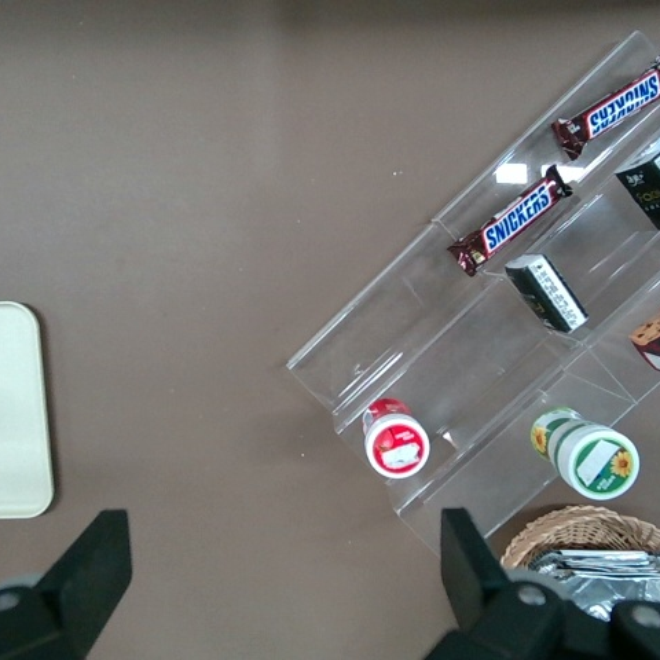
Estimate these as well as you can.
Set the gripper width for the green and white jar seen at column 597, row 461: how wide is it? approximately 45 mm
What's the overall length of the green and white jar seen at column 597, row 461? approximately 84 mm
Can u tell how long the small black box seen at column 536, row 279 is approximately 77 mm
